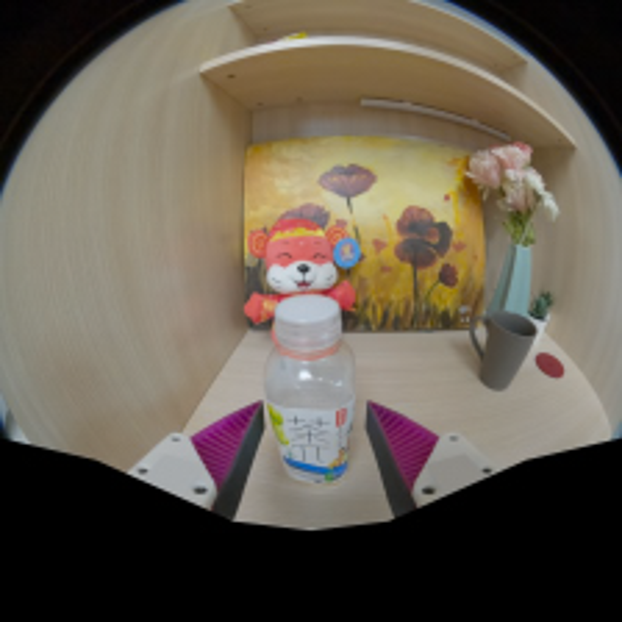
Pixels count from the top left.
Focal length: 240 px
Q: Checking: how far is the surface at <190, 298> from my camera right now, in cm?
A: Somewhere near 30 cm.
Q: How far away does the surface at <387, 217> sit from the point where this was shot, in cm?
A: 41 cm or so.
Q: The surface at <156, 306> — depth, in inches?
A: Depth: 9 in.
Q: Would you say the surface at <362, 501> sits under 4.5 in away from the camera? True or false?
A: false
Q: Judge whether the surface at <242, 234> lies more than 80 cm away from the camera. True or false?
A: false
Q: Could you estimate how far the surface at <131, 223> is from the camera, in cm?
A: Maybe 18 cm.
